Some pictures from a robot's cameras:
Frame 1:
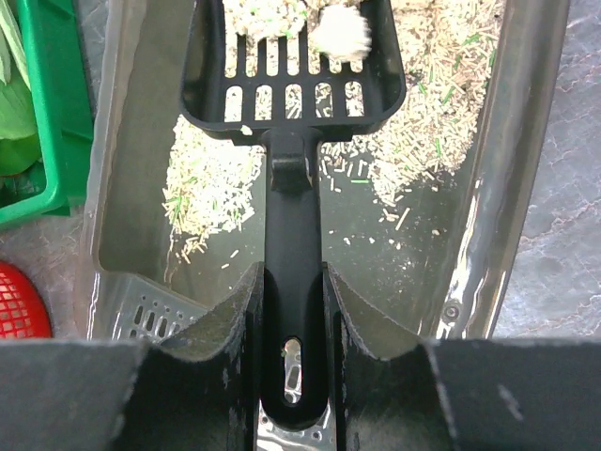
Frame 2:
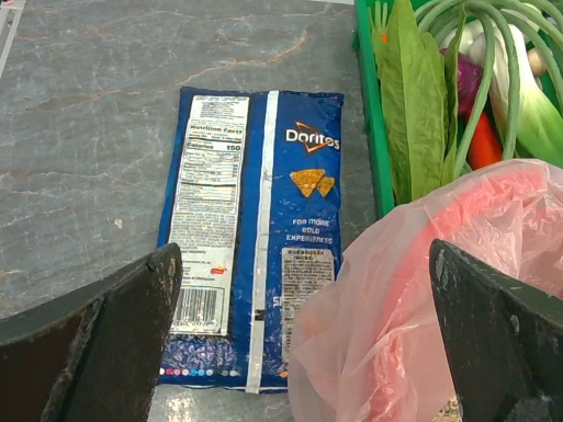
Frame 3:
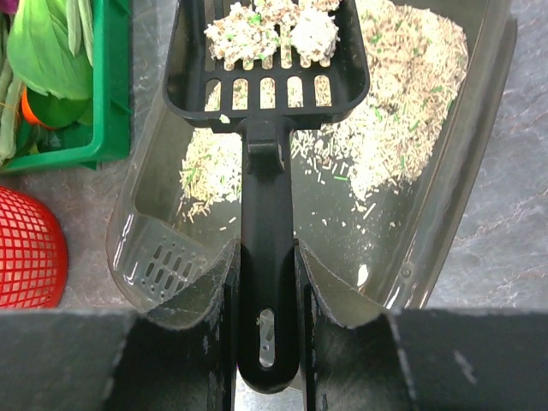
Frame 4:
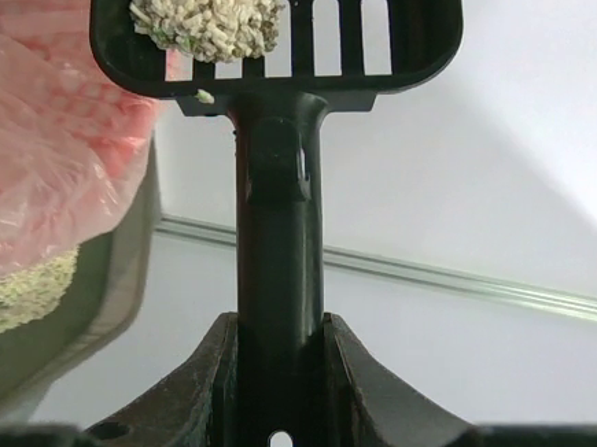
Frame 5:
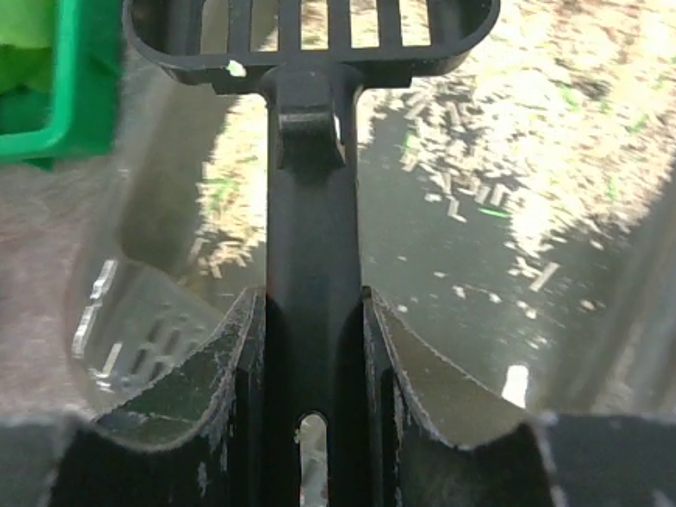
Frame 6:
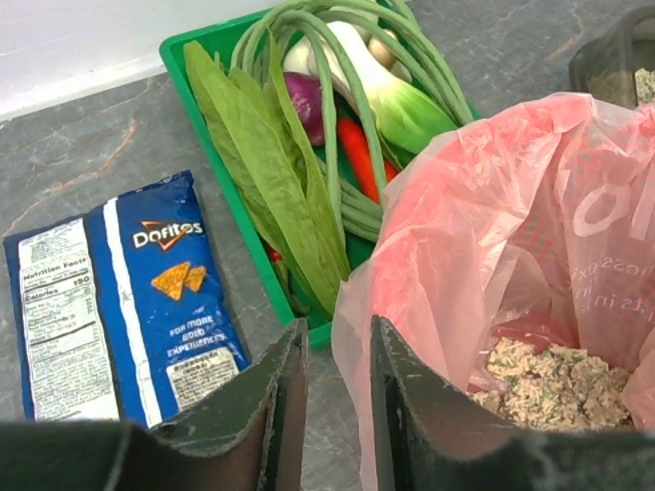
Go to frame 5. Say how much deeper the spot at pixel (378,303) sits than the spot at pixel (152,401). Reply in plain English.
I'd say 5.1 cm.
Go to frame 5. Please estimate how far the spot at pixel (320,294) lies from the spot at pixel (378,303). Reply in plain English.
~1.3 cm
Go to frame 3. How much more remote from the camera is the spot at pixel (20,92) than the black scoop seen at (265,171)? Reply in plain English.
22.2 cm more distance.
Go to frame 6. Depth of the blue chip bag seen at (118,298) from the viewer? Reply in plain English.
Around 43.3 cm.
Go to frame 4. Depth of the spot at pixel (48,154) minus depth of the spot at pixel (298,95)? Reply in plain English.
The spot at pixel (48,154) sits 3.2 cm further back.
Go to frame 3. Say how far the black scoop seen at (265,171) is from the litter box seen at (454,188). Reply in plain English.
Around 14.3 cm.
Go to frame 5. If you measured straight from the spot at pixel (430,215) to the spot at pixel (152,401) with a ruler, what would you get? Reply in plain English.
Approximately 25.2 cm.
